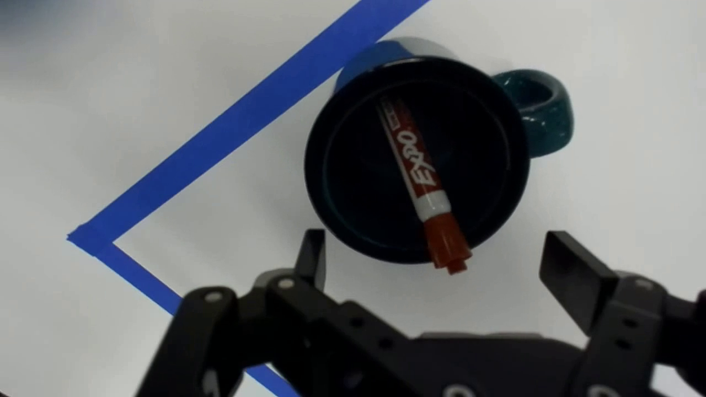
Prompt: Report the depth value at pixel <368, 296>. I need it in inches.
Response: 13.4 inches.

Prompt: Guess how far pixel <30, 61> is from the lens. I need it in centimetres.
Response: About 24.8 centimetres from the camera.

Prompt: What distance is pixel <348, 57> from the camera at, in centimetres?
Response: Pixel <348, 57> sits about 24.1 centimetres away.

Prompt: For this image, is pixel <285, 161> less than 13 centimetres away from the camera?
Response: No

